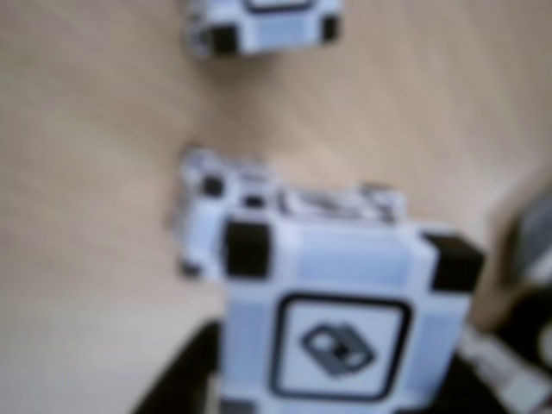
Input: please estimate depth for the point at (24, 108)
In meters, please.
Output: About 0.095 meters
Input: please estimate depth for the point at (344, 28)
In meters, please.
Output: About 0.117 meters
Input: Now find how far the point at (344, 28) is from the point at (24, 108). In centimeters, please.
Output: About 16.5 centimeters
